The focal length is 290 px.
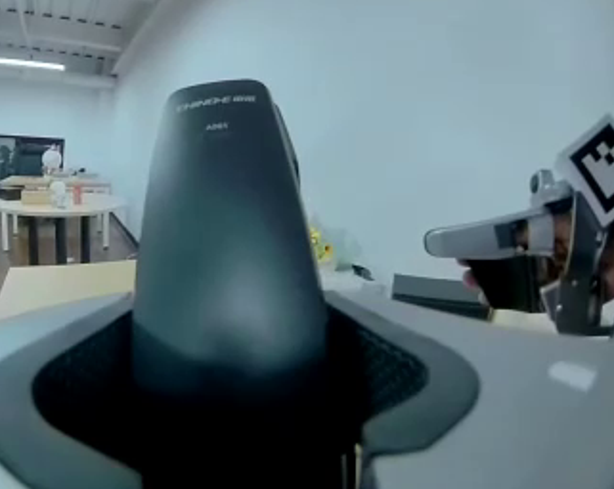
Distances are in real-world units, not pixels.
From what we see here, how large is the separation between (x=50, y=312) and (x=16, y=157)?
4969mm

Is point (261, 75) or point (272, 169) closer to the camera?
point (272, 169)

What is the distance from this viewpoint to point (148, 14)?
198.0 centimetres

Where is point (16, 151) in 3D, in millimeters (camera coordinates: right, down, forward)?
(-4151, -1078, 2694)

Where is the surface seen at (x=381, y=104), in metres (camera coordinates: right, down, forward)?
(0.247, -0.417, 0.830)

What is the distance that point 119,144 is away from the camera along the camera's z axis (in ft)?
10.774

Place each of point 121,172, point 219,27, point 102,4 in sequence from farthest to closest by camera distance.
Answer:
point 121,172
point 102,4
point 219,27

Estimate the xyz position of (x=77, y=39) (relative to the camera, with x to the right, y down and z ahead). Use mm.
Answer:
(-2945, -2567, 2320)

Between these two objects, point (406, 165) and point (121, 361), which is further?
point (406, 165)

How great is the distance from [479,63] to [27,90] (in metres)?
5.196

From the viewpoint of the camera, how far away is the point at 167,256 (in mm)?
91

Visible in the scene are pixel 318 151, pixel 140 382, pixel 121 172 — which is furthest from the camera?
pixel 121 172

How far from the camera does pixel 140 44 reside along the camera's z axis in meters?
2.442

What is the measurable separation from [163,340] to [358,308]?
0.066 meters

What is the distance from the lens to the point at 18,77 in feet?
7.659

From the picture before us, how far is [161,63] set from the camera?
204.3cm

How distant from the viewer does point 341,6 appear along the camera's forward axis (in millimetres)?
823

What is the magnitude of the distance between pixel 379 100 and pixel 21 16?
13.017 feet

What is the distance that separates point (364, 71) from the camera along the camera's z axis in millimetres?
840

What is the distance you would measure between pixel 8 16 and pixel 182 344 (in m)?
4.622

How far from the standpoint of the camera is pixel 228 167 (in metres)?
0.096

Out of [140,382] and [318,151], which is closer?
[140,382]

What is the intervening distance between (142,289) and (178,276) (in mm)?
16
